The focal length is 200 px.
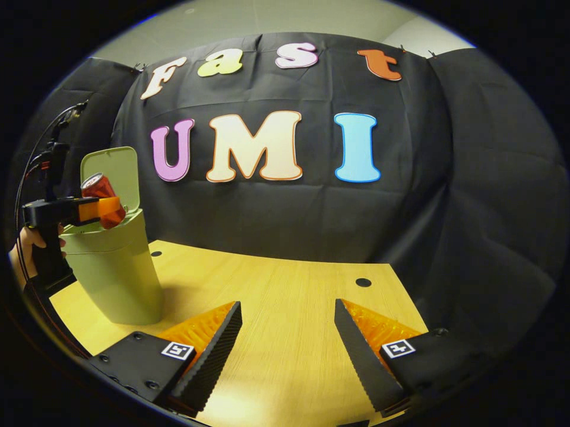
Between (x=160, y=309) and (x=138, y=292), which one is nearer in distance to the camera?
(x=138, y=292)

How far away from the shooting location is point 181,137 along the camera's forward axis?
26.45 inches

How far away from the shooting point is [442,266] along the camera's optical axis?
0.601 meters

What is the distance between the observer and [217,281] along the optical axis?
22.82 inches

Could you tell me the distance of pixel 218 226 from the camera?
0.768 metres

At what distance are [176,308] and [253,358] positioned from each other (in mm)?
279

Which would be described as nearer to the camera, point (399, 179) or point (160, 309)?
point (160, 309)

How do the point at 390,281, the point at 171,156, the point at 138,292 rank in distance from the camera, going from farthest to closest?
the point at 171,156 > the point at 390,281 > the point at 138,292

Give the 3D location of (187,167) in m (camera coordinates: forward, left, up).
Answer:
(0.704, 0.409, 0.222)

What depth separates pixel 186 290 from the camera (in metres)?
0.508

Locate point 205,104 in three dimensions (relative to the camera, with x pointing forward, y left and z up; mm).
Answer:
(633, 343, 531)

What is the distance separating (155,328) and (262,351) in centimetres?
28.4

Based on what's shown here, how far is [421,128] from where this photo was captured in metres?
0.551

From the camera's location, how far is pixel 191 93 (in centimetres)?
61.9

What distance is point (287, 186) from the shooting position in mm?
685

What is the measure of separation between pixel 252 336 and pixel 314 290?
272mm

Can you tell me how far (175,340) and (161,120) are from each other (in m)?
0.980

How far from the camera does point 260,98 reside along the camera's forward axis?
618mm

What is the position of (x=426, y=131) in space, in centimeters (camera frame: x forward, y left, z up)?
(55.0, -57.7, 38.9)

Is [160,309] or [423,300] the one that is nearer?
[160,309]

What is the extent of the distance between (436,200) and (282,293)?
0.737m

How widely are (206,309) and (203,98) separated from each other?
35.62 inches

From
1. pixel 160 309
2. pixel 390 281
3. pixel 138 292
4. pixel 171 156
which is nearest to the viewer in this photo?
pixel 138 292
